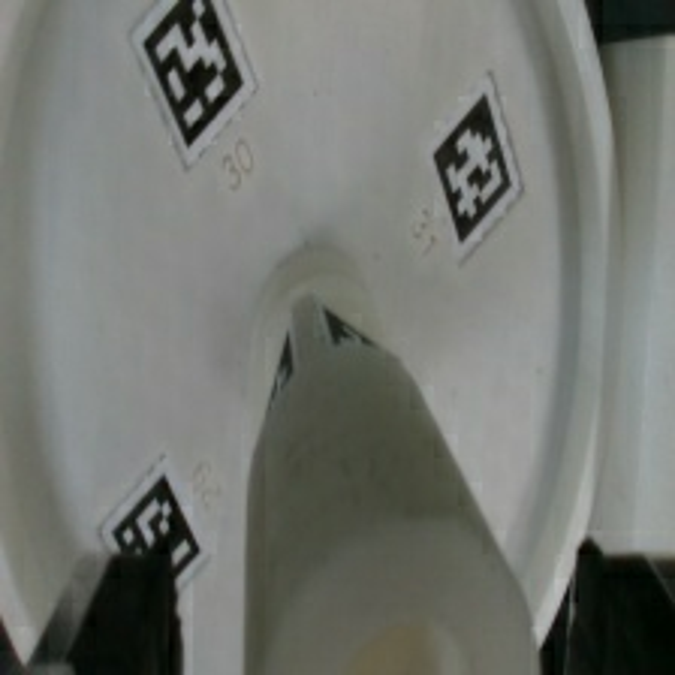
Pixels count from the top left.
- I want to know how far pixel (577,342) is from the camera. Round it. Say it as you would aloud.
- Seventeen centimetres.
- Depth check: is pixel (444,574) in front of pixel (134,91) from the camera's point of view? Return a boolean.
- True
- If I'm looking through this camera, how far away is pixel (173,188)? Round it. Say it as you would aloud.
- Fourteen centimetres.
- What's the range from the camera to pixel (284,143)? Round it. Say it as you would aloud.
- Fourteen centimetres.
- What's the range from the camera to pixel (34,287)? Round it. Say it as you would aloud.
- Fourteen centimetres.
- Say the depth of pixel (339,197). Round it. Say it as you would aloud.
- Fifteen centimetres.
